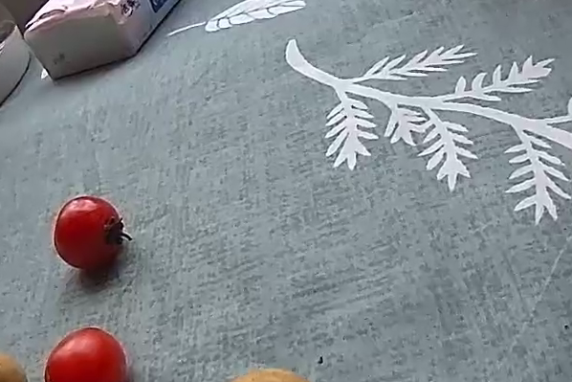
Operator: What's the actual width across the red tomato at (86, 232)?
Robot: The width across the red tomato at (86, 232) works out to 2.9 centimeters.
